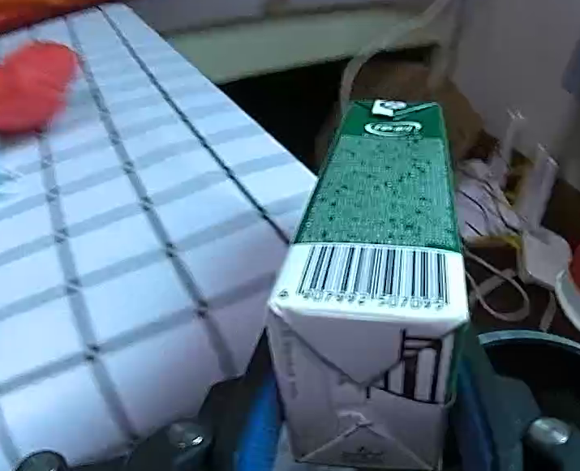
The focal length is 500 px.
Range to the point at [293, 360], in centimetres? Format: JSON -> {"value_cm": 9.6}
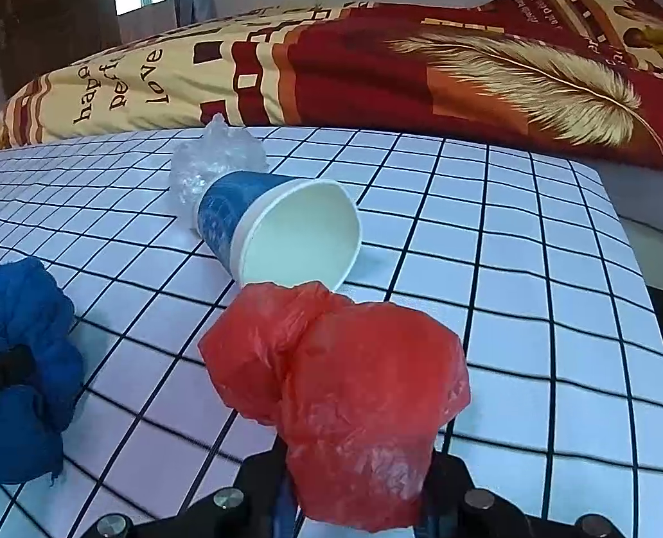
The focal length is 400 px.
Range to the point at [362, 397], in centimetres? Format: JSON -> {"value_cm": 8.4}
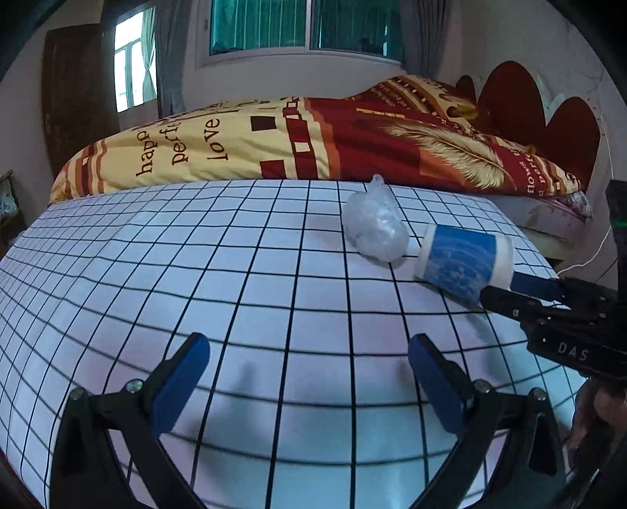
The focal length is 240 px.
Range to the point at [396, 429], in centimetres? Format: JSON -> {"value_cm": 11.4}
